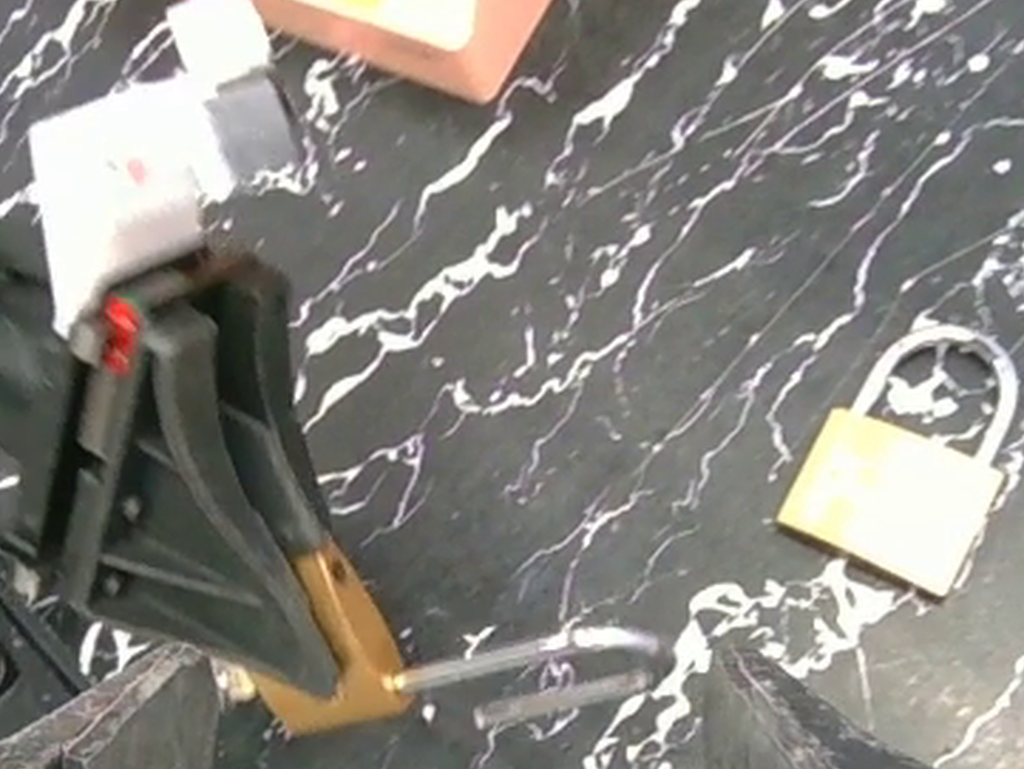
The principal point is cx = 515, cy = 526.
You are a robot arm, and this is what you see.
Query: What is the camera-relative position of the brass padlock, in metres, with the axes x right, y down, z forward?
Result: (0.139, -0.010, 0.453)
